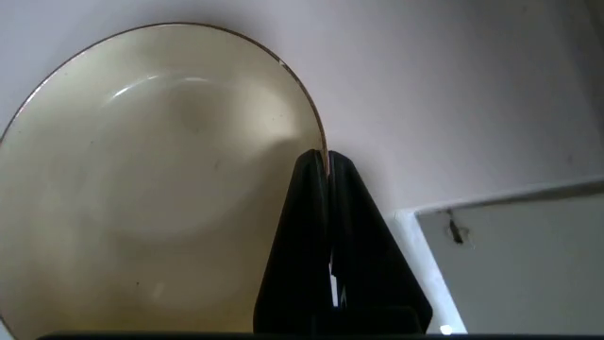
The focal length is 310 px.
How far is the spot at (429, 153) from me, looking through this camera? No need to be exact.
About 16 centimeters.
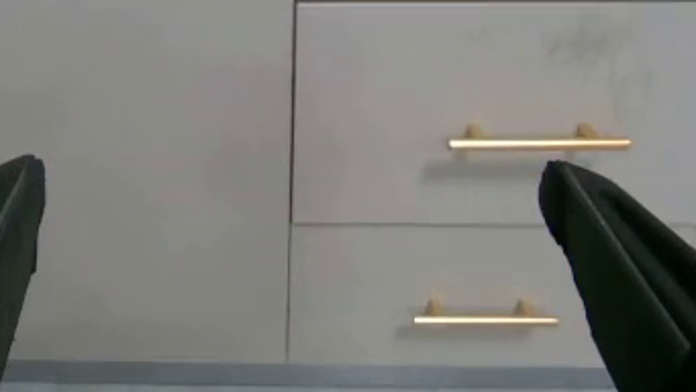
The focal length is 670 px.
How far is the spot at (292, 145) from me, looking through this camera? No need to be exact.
About 57 centimeters.
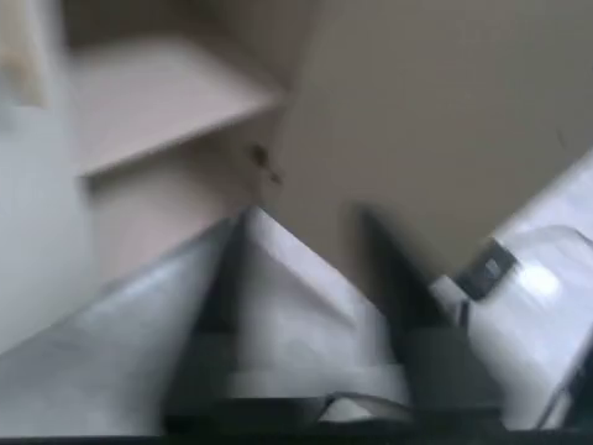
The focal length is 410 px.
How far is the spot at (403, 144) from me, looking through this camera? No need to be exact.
About 63 centimeters.
